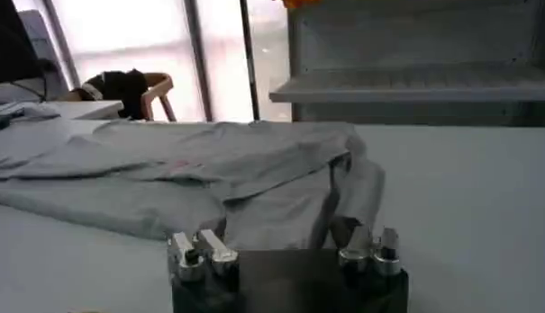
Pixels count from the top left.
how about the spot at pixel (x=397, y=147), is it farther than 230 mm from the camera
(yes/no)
Yes
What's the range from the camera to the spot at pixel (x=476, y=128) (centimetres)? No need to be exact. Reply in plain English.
Along the camera's viewing axis, the spot at pixel (x=476, y=128) is 45 cm out.
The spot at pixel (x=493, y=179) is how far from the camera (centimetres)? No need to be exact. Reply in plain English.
Relative to the camera, the spot at pixel (x=493, y=179) sits at a depth of 32 cm.
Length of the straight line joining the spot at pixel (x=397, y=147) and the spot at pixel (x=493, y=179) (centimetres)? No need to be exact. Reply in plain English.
The direct distance between the spot at pixel (x=397, y=147) and the spot at pixel (x=493, y=179) works out to 12 cm.
